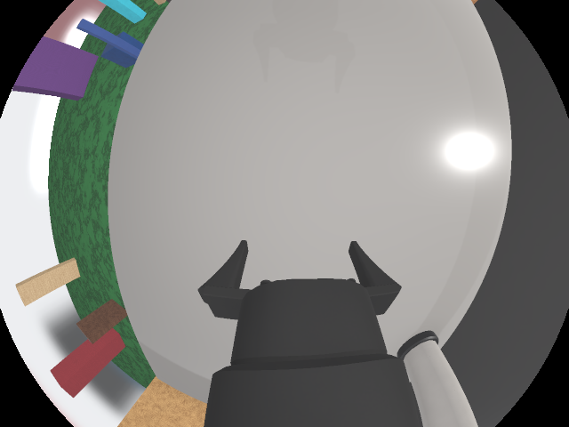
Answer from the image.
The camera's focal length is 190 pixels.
the depth at the spot at pixel column 179, row 188? The picture puts the spot at pixel column 179, row 188 at a depth of 23 centimeters.
hey which is further back, the spot at pixel column 433, row 287 or the spot at pixel column 82, row 226 Depth comparison of the spot at pixel column 433, row 287 and the spot at pixel column 82, row 226: the farther is the spot at pixel column 82, row 226.
how far away is the spot at pixel column 99, row 207 from the camera in this shot Relative to the camera, the spot at pixel column 99, row 207 sits at a depth of 106 centimeters.
Which of the spot at pixel column 451, row 175 or the spot at pixel column 143, row 313 is the shorter distance from the camera? In the comparison between the spot at pixel column 451, row 175 and the spot at pixel column 143, row 313, the closer to the camera is the spot at pixel column 451, row 175.
Given 50 centimeters, is the spot at pixel column 451, row 222 nearer the camera than that? Yes or no? yes
